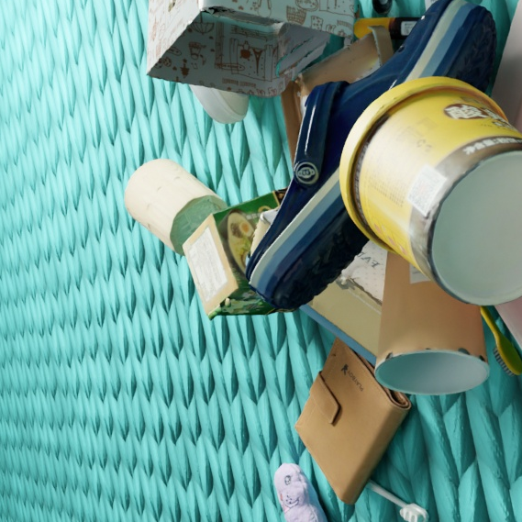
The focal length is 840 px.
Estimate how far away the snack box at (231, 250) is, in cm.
83.0
